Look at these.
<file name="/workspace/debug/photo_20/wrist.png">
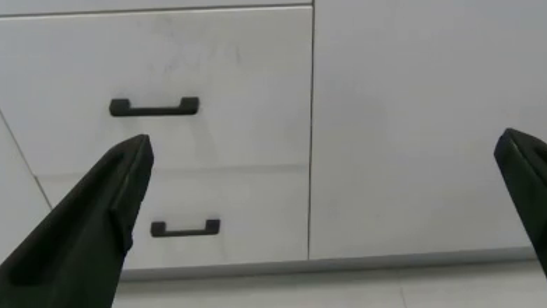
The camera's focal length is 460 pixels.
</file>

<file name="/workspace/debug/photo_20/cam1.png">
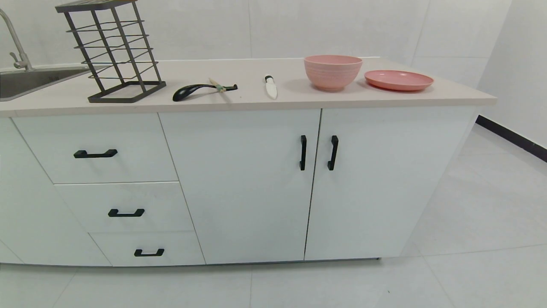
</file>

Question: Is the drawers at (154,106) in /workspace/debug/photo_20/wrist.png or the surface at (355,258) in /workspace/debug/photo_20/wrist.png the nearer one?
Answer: drawers at (154,106) in /workspace/debug/photo_20/wrist.png

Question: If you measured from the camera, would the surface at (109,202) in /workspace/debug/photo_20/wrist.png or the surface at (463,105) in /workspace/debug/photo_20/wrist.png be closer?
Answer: surface at (109,202) in /workspace/debug/photo_20/wrist.png

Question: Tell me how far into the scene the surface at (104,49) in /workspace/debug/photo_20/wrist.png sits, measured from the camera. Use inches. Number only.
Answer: 20.1

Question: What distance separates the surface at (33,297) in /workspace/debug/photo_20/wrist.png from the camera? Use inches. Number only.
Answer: 3.1

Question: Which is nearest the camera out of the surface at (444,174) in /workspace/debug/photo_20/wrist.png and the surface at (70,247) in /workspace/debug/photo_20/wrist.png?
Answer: surface at (70,247) in /workspace/debug/photo_20/wrist.png

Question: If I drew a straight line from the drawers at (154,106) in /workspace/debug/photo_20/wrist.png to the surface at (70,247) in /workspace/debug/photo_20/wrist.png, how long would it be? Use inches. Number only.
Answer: 19.0

